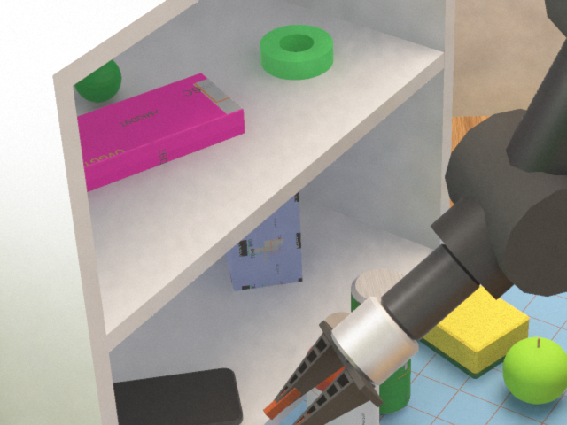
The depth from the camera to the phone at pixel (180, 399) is 1.47 m.
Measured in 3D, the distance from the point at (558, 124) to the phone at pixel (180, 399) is 0.48 m.
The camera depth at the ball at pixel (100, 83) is 1.43 m.
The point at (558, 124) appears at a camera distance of 1.16 m.
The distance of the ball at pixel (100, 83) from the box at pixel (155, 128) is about 0.09 m.
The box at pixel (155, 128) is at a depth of 1.37 m.
